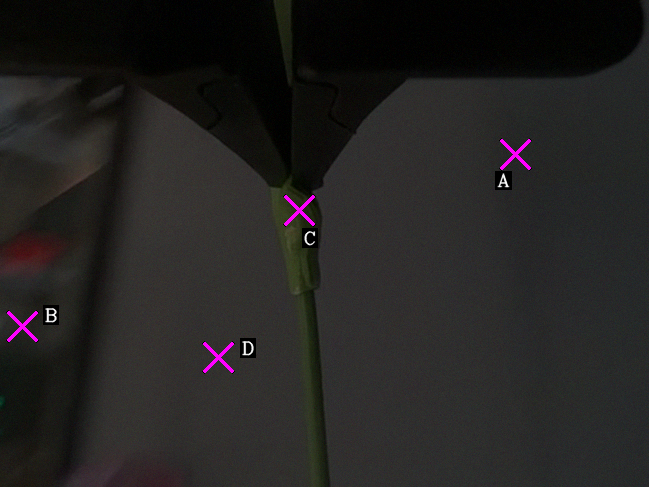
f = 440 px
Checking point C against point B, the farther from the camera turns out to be point B.
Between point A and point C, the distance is 0.124 m.
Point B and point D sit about 0.256 m from each other.
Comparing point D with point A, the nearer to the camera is point A.
